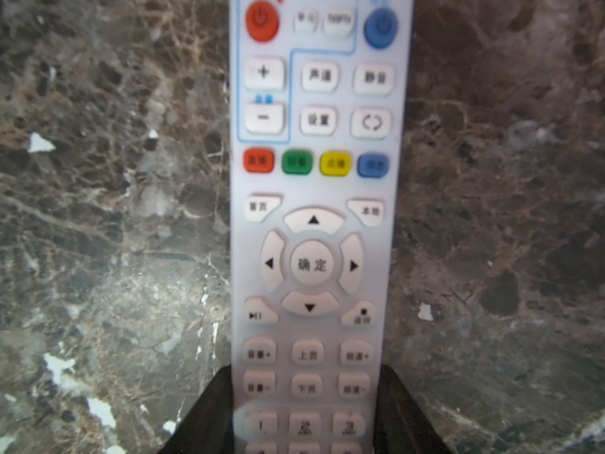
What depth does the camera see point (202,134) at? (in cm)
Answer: around 8.7 centimetres
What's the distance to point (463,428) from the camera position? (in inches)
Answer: around 4.3 inches
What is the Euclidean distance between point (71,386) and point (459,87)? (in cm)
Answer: around 18.1 centimetres
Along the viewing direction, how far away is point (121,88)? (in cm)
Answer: around 8.4 centimetres
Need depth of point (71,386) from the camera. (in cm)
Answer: around 10.1 centimetres
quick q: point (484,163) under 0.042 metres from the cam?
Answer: no
